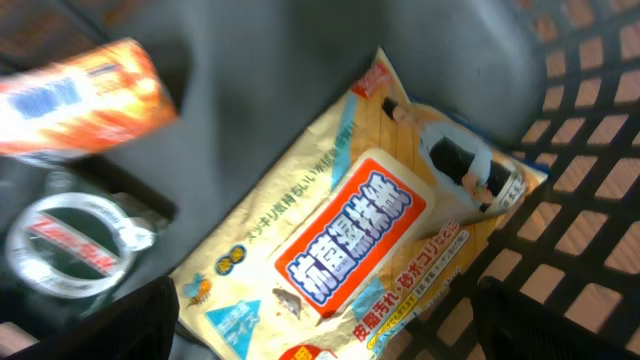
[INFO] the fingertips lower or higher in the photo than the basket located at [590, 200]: lower
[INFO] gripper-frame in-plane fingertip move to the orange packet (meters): left by 0.101 and up by 0.045
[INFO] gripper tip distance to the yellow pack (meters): 0.087
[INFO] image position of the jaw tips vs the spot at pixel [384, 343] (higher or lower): higher
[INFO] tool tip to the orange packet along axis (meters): 0.067
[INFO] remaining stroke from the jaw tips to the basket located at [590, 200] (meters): 0.075
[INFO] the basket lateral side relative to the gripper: right
